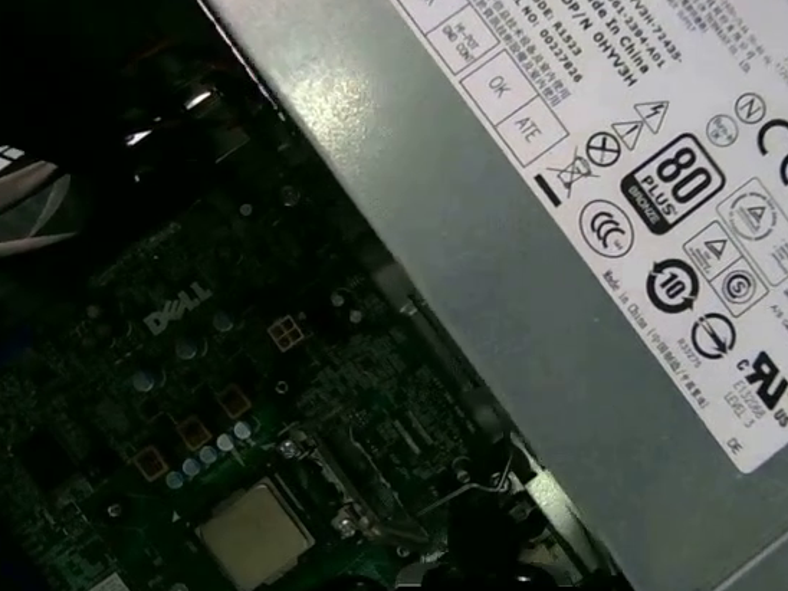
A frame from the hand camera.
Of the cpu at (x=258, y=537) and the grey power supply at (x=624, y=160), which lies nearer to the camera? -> grey power supply
